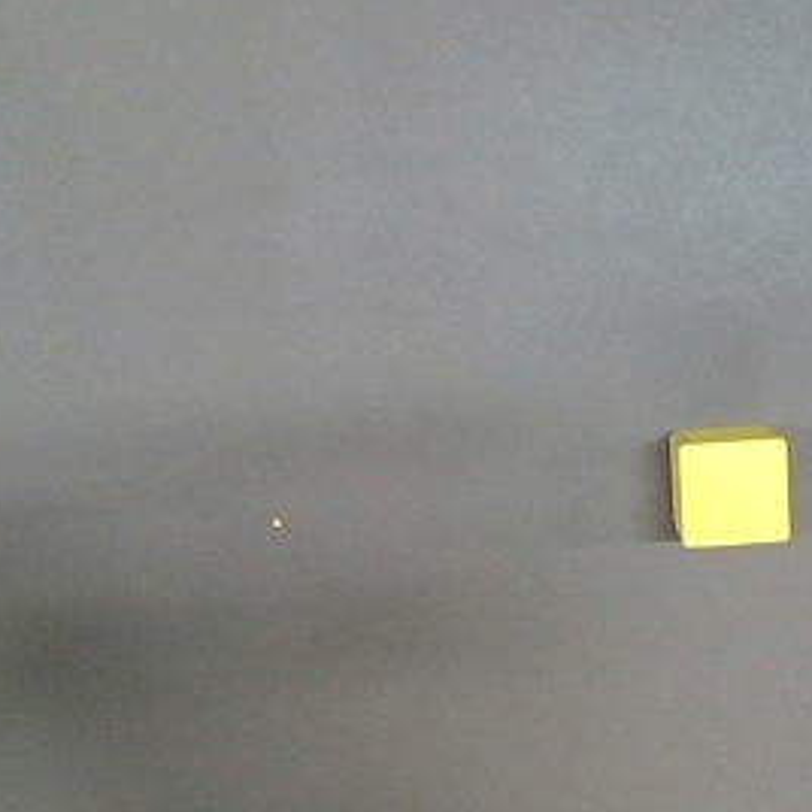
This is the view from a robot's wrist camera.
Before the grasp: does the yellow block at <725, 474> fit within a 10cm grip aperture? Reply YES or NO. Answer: YES
